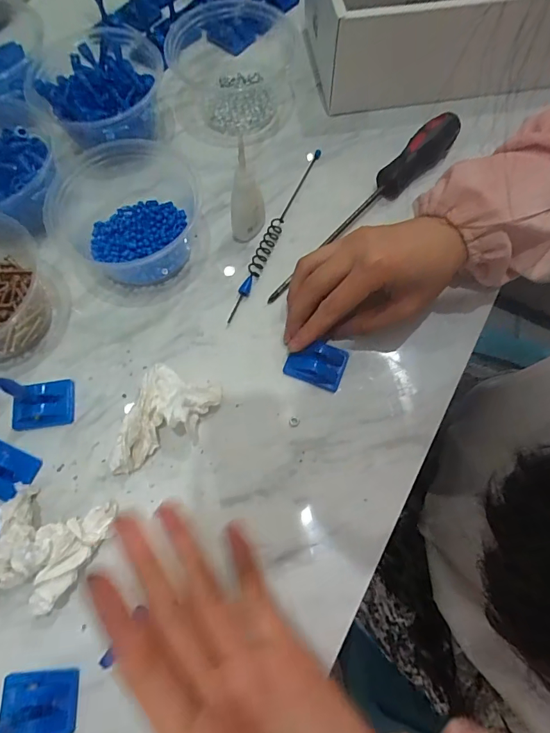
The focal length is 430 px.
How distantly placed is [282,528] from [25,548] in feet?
0.520

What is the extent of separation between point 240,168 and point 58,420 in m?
0.229

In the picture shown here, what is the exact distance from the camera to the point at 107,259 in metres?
0.354

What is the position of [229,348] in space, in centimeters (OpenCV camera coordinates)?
(-3.6, -1.4, 33.9)

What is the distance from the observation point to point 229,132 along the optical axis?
0.411 meters

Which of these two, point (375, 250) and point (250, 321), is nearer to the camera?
point (375, 250)

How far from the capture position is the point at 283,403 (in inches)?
12.80

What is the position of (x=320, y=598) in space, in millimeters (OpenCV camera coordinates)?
(30, 152, 280)

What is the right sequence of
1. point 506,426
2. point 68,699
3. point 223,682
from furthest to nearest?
point 506,426, point 68,699, point 223,682

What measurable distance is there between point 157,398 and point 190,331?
0.068 metres

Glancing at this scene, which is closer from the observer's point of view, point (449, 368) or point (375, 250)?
point (375, 250)

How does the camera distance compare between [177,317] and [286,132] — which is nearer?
[177,317]

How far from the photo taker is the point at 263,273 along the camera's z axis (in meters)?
0.356

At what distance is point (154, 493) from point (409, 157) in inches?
13.61

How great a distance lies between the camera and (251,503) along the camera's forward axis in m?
0.300

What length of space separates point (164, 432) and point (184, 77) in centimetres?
34.3

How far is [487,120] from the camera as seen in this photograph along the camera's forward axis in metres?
0.405

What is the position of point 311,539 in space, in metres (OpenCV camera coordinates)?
(0.025, 0.119, 0.292)

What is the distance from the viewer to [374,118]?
16.28 inches

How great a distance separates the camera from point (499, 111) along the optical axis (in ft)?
1.319

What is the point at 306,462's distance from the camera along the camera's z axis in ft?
1.014

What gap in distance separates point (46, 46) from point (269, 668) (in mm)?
571

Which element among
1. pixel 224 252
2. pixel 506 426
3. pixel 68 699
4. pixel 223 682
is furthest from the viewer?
pixel 224 252
